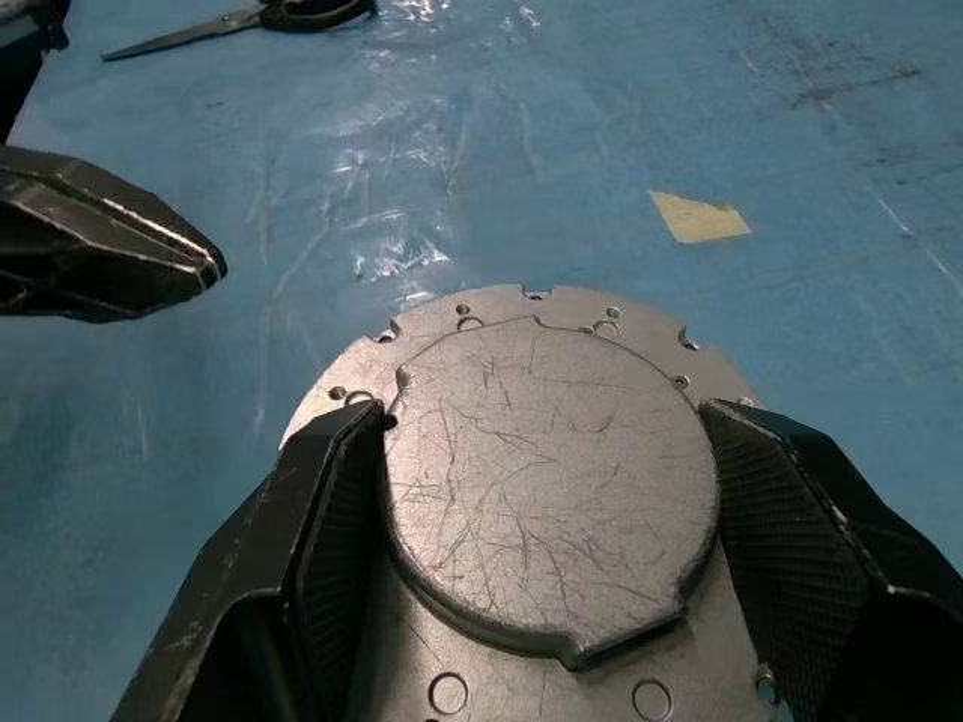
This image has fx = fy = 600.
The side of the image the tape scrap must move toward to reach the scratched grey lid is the left.
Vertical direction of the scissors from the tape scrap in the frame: up
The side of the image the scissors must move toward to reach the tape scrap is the right.
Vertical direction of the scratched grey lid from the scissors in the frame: down
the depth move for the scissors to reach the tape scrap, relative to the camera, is closer
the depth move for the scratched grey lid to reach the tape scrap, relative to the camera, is farther
